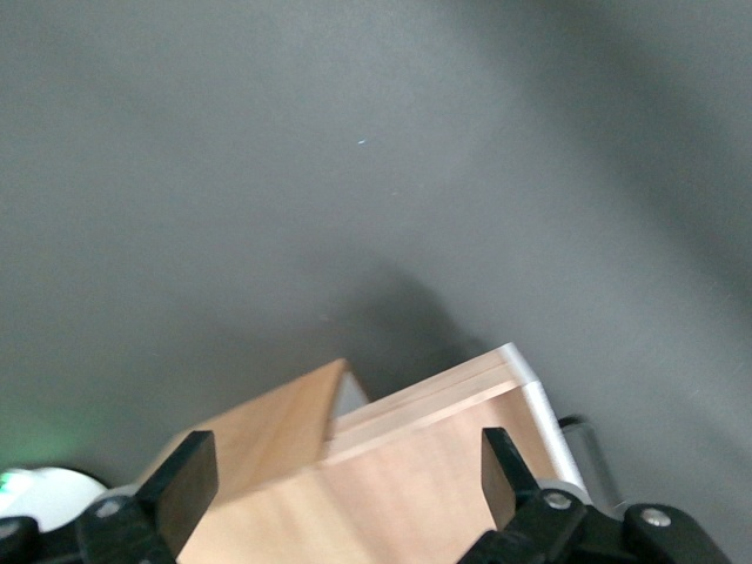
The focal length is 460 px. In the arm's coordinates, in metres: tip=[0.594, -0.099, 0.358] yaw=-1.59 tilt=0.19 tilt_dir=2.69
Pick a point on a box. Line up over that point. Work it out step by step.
Box: pixel (354, 495)
Going straight down, the gripper lands at: (395, 257)
Gap right in the image ≈ -0.040 m
Gap up in the image ≈ -0.219 m
Image right, in the arm's axes = (cos(yaw), sin(yaw)) = (cos(-1.59), sin(-1.59)) = (-0.019, -1.000)
Image up, in the arm's axes = (-sin(yaw), cos(yaw)) = (1.000, -0.019)
Move = gap right · image right + gap up · image up = -0.040 · (-0.019, -1.000) + (-0.219) · (1.000, -0.019) = (-0.218, 0.044) m
Target = tip + move = (0.594, -0.099) + (-0.218, 0.044) = (0.376, -0.055) m
Distance to move = √((-0.218)² + 0.044²) = 0.222 m
Lined up before the move (within 0.02 m)? 0.222 ≥ 0.02, so no
